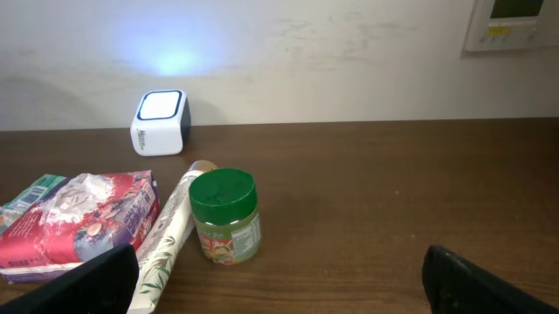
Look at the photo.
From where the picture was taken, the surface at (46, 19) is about 0.548m away.
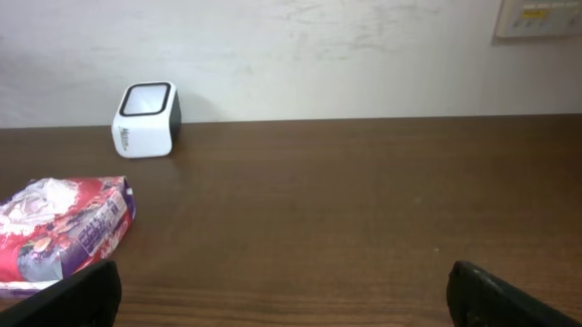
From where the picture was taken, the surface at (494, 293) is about 0.076m away.
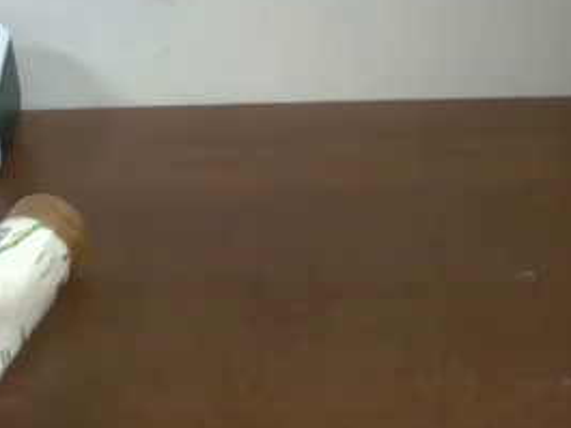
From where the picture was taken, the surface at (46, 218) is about 0.372m away.
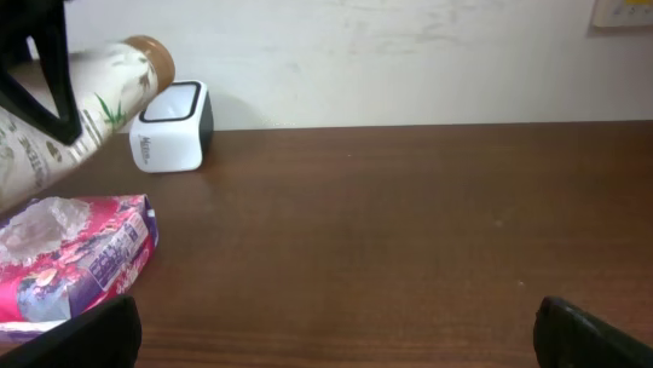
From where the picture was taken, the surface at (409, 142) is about 0.568m away.
